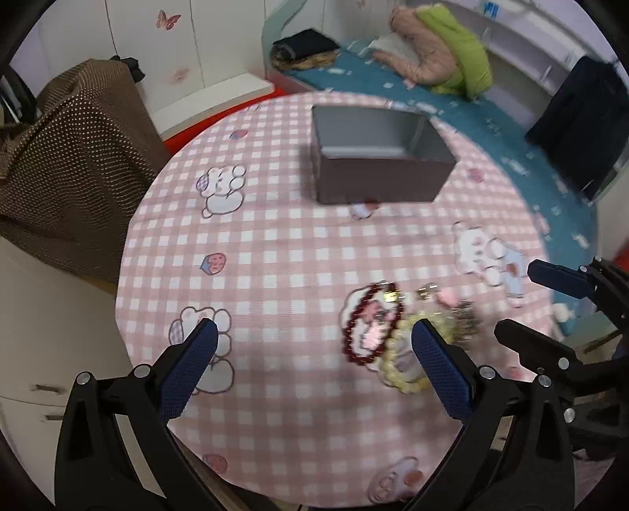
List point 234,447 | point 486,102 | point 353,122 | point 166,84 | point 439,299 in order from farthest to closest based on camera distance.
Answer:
point 486,102
point 166,84
point 353,122
point 439,299
point 234,447

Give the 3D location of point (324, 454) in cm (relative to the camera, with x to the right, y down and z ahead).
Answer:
(0.8, 16.2, 14.4)

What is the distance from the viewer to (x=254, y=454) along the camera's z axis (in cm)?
14.1

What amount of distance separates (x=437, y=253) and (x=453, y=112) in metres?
1.108

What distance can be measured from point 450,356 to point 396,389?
0.394 feet

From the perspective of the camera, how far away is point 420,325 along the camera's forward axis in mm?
103

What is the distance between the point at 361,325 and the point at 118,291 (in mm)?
252

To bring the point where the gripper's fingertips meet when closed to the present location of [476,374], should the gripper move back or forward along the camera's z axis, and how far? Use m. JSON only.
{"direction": "back", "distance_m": 0.066}

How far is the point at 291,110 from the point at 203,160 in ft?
0.523

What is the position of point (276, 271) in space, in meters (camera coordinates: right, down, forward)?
(-0.035, 0.016, 0.215)

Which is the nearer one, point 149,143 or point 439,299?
point 439,299

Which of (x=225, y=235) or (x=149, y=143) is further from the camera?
(x=149, y=143)

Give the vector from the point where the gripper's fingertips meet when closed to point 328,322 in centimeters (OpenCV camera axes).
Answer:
(1.1, 2.3, 6.5)

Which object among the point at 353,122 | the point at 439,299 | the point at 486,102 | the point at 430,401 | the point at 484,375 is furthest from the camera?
the point at 486,102

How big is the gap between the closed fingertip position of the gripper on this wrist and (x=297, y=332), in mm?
69

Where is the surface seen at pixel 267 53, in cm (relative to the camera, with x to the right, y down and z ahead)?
(-26.6, -112.5, 99.6)

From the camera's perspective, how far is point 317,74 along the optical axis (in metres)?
0.954

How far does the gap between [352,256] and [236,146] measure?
213 mm

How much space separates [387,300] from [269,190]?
166mm

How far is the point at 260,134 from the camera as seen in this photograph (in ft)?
0.995

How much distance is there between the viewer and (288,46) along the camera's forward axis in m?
0.868

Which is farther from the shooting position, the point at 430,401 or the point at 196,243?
the point at 196,243

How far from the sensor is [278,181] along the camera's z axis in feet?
0.863

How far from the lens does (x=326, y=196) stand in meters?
0.236

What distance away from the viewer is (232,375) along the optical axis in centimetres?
17.2

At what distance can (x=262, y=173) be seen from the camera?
10.56 inches

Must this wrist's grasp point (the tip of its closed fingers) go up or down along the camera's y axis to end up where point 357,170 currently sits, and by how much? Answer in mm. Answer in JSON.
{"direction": "up", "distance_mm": 108}
